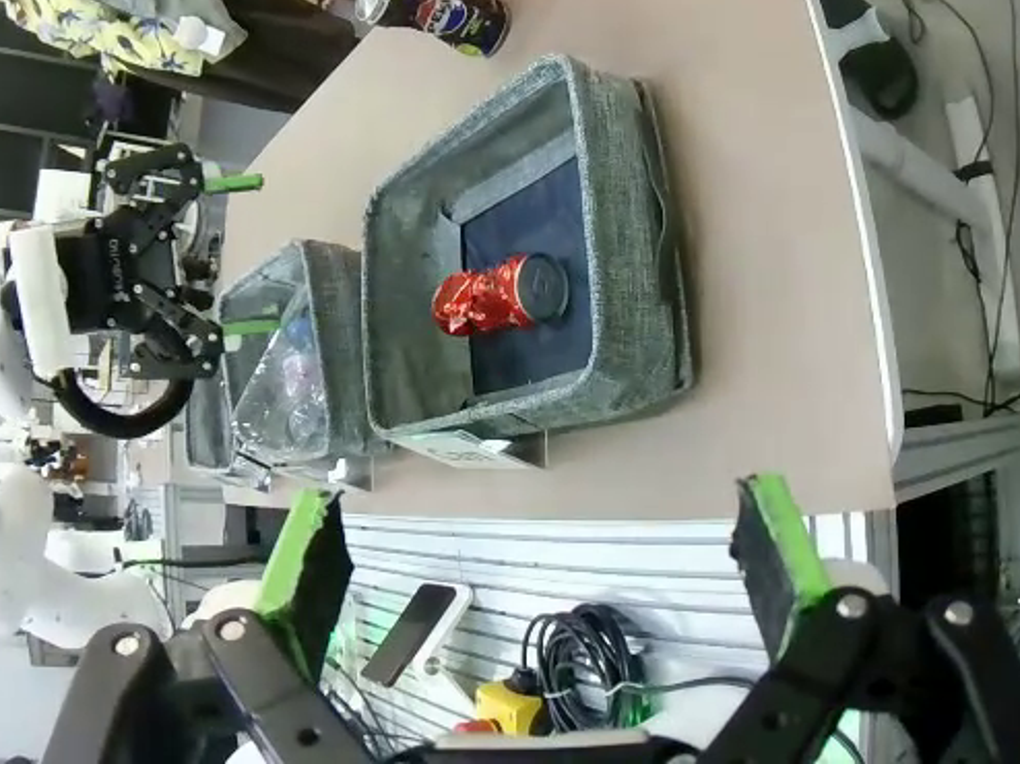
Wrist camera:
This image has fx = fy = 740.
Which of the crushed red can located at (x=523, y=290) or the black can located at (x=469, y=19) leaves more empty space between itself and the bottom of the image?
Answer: The black can.
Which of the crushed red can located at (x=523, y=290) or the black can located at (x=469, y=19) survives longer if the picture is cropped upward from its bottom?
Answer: The black can.
